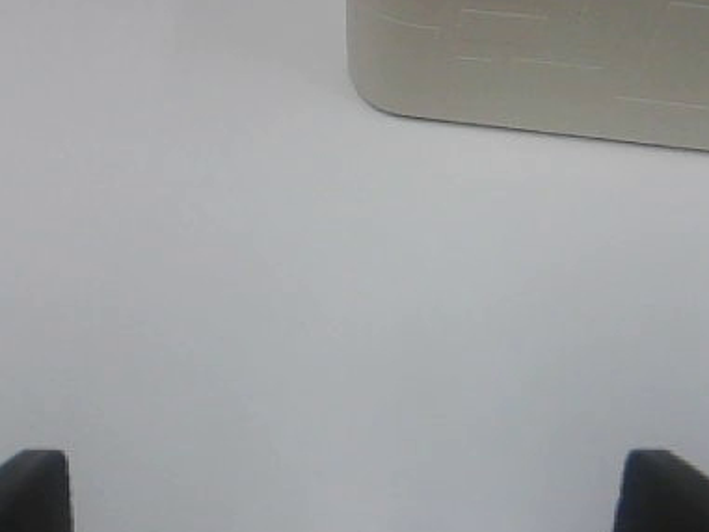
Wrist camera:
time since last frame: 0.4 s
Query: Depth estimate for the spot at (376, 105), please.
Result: about 38.0 cm
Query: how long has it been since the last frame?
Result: 0.4 seconds
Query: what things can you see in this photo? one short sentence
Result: a beige container at the top right and two dark gripper fingers at the bottom corners.
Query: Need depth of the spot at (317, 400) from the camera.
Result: about 30.0 cm
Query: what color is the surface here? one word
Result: white
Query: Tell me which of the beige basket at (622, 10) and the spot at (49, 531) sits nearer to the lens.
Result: the spot at (49, 531)
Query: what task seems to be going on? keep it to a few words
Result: unclear, nothing is being held
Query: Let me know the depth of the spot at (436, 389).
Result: about 30.6 cm
